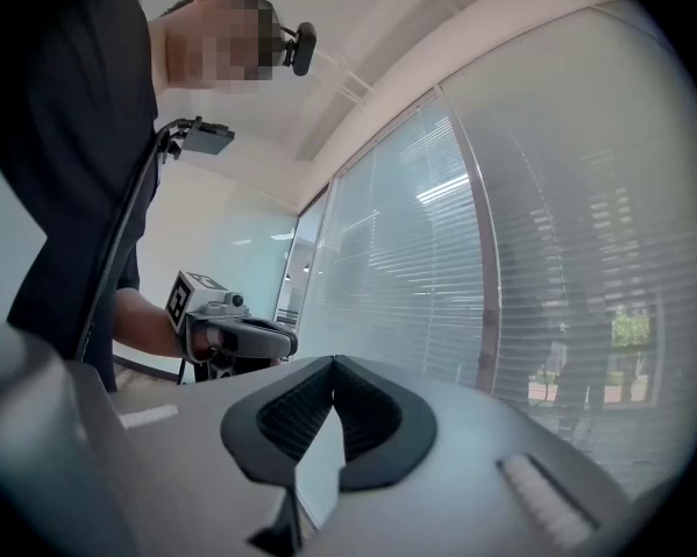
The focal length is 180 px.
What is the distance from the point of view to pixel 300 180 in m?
2.020

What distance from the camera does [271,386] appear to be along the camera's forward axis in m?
0.067

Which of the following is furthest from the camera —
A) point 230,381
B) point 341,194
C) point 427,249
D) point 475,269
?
point 341,194

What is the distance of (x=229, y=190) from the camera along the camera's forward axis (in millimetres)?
1500

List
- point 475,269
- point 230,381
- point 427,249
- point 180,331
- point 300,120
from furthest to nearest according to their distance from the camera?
point 300,120 → point 427,249 → point 475,269 → point 180,331 → point 230,381

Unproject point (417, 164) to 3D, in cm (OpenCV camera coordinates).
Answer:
(28.7, -46.1, 62.4)

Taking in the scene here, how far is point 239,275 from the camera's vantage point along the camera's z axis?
1559 millimetres

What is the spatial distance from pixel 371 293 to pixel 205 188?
1917 millimetres

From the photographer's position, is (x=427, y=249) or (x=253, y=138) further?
(x=253, y=138)

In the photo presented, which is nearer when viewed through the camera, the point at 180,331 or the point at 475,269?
the point at 180,331

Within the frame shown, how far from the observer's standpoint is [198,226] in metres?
1.314

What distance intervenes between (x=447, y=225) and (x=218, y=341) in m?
0.586

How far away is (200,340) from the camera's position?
16.5 cm

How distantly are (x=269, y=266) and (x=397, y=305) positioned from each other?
1556mm

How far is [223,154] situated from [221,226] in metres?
0.904

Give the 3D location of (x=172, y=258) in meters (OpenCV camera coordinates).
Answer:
(-1.581, -0.160, 1.168)

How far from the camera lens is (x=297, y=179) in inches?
78.49

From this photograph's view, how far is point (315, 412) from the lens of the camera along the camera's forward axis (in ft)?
0.272

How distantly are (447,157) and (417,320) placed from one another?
0.562 m

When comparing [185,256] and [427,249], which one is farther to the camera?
[185,256]

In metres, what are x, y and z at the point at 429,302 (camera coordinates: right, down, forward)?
(0.234, 0.071, 0.489)

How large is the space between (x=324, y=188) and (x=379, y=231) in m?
1.011

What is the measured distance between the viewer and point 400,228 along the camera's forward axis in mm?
648
